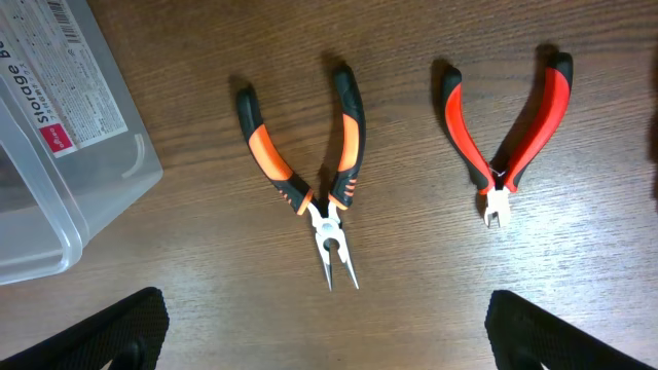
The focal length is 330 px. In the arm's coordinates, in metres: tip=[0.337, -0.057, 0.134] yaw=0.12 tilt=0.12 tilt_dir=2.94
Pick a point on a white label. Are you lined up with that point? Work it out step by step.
White label: pixel (44, 36)
Spot straight below the gripper: (349, 163)
Error right in the picture ≈ -0.158 m
Error up in the picture ≈ 0.072 m
Picture right, in the arm's axes = (cos(yaw), sin(yaw)) = (cos(0.12), sin(0.12)) = (0.993, 0.120)
Picture up, in the arm's axes = (-sin(yaw), cos(yaw)) = (-0.120, 0.993)
Move = error right · picture right + error up · picture up = -0.158 · (0.993, 0.120) + 0.072 · (-0.120, 0.993) = (-0.166, 0.053) m
New position = tip + move = (0.337, -0.057) + (-0.166, 0.053) = (0.171, -0.004) m
Length of the move = √((-0.166)² + 0.053²) = 0.174 m
Lined up (within 0.02 m)? 0.174 ≥ 0.02, so no
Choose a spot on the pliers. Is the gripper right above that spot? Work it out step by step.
Pliers: pixel (293, 188)
Spot straight below the gripper: (349, 163)
Error right in the picture ≈ -0.037 m
Error up in the picture ≈ -0.020 m
Picture right, in the arm's axes = (cos(yaw), sin(yaw)) = (cos(0.12), sin(0.12)) = (0.993, 0.120)
Picture up, in the arm's axes = (-sin(yaw), cos(yaw)) = (-0.120, 0.993)
Move = error right · picture right + error up · picture up = -0.037 · (0.993, 0.120) + (-0.020) · (-0.120, 0.993) = (-0.034, -0.024) m
New position = tip + move = (0.337, -0.057) + (-0.034, -0.024) = (0.303, -0.081) m
Length of the move = √((-0.034)² + (-0.024)²) = 0.042 m
Lined up (within 0.02 m)? 0.042 ≥ 0.02, so no
